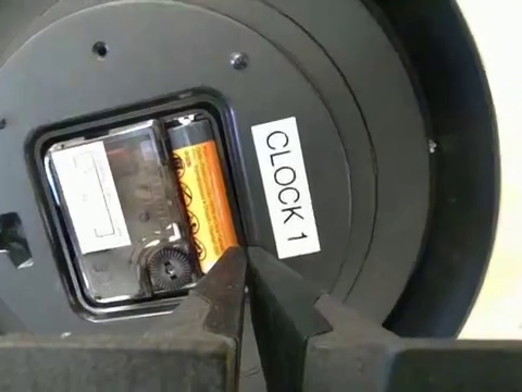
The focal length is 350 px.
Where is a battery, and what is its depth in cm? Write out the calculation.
Position in the image: (202, 201)
Edges: (185, 200), (225, 191)
Size in the image = sqrt((225 - 185)^2 + (200 - 191)^2) = 41 px
Real size: about 1.2 cm
Depth = focal length * real size / size in the image = 350 * 1.2 / 41 = 10.2 cm
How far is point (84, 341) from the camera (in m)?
0.035
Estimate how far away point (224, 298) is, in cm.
7.0
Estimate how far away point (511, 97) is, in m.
0.122
